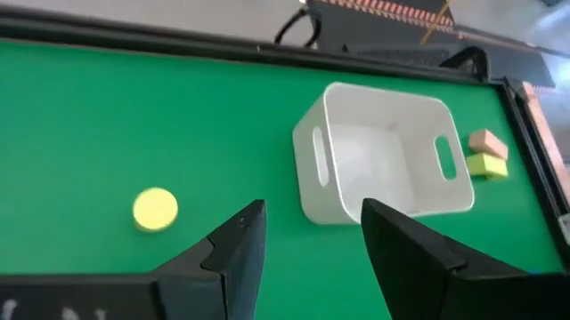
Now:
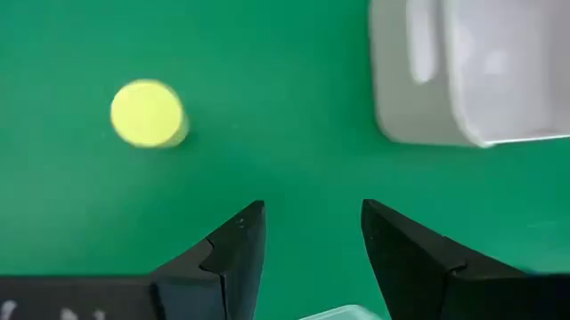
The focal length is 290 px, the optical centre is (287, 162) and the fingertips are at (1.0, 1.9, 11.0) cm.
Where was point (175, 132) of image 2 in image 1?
[171, 219]
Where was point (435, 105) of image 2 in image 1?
[331, 199]
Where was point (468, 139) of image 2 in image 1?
[350, 218]
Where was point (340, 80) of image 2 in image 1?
[276, 183]
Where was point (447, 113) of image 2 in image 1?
[338, 204]
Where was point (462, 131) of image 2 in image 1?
[347, 214]
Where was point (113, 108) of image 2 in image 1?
[136, 202]
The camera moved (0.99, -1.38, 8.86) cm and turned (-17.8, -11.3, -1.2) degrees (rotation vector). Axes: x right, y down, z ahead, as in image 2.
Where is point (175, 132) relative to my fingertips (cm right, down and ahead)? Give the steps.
In image 1: (171, 219)
Lens distortion: small
Corrected for the turn = (171, 219) rotated by (17.8, 11.3, 1.2) degrees = (234, 125)
Parallax in x = 234 − 175 = 59 px
Pixels from centre = 234 − 287 = -53 px
Depth = (focal length × move right − pixels from centre × move ahead) / parallax = (290 × 0.99 − (-53) × 8.86) / 59 = (287.1 − (-469.58)) / 59 = 756.68 / 59 = 12.8 cm
Right of the camera = (x − centre x) × depth / focal length = (175 − 287) × 12.8 / 290 = -4.9 cm
Down from the camera = (y − centre y) × depth / focal length = (132 − 162) × 12.8 / 290 = -1.3 cm
Offset = (right, down, depth) − fingertips = (-4.9, -1.3, 12.8) − (1.0, 1.9, 11.0) = (-5.9, -3.2, 1.8) cm
Between the fingers? no
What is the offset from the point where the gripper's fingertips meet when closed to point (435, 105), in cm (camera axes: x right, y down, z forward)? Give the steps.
In image 1: (331, 199)
Lens distortion: small
Corrected for the turn = (331, 199) rotated by (17.8, 11.3, 1.2) degrees = (393, 109)
Parallax in x = 393 − 435 = -42 px
Pixels from centre = 393 − 287 = 106 px
Depth = (focal length × move right − pixels from centre × move ahead) / parallax = (290 × 0.99 − 106 × 8.86) / (-42) = (287.1 − 939.16) / (-42) = -652.06 / (-42) = 15.5 cm
Right of the camera = (x − centre x) × depth / focal length = (435 − 287) × 15.5 / 290 = 7.9 cm
Down from the camera = (y − centre y) × depth / focal length = (105 − 162) × 15.5 / 290 = -3.0 cm
Offset = (right, down, depth) − fingertips = (7.9, -3.0, 15.5) − (1.0, 1.9, 11.0) = (6.9, -4.9, 4.5) cm
Between the fingers? no
